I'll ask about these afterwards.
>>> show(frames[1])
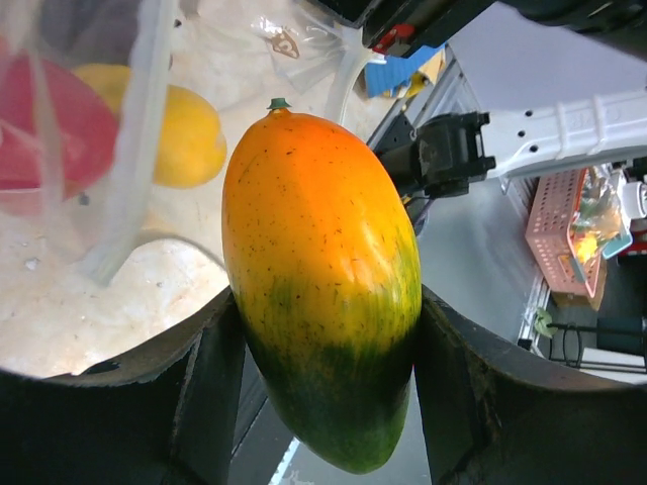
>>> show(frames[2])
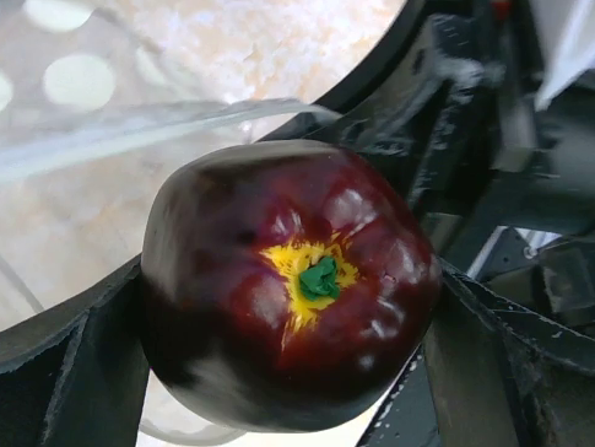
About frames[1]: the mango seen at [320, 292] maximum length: 120 mm.
